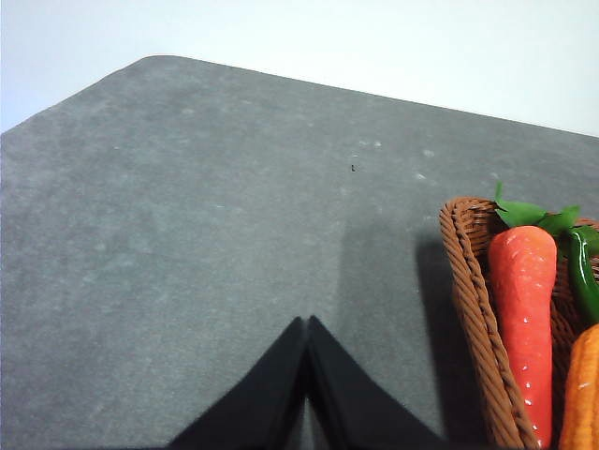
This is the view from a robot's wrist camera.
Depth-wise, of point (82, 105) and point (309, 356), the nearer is point (309, 356).
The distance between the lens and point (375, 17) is 0.656 metres.
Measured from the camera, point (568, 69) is 0.663 metres away.
